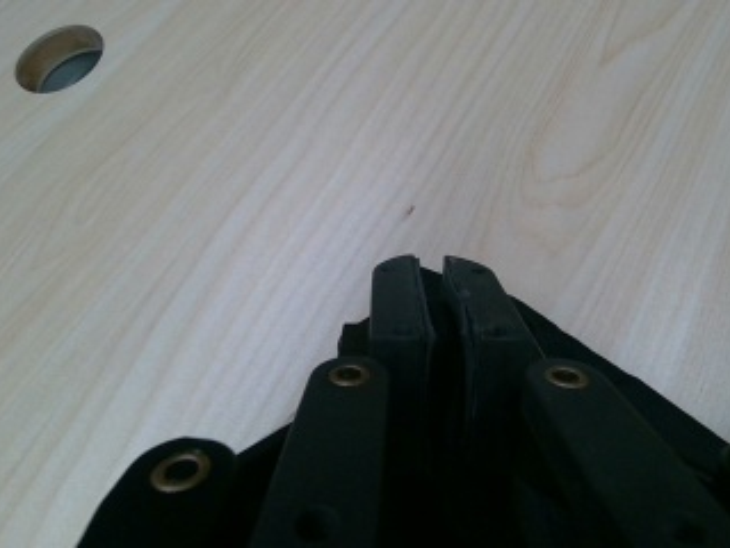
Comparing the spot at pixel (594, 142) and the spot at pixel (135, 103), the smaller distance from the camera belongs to the spot at pixel (594, 142).
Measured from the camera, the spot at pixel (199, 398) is eighteen centimetres away.
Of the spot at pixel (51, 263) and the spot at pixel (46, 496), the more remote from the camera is the spot at pixel (51, 263).
